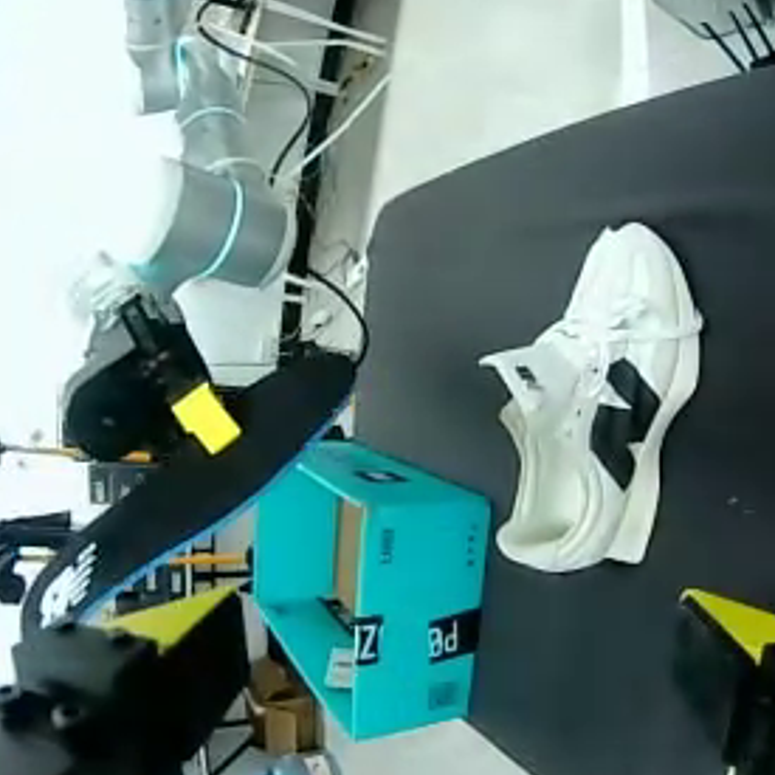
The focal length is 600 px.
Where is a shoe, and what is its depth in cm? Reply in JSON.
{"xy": [604, 379], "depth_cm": 42.9}
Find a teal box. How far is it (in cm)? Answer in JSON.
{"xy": [367, 553], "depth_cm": 56.8}
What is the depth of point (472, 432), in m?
0.696
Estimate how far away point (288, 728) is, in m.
2.871
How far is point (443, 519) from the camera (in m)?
0.619
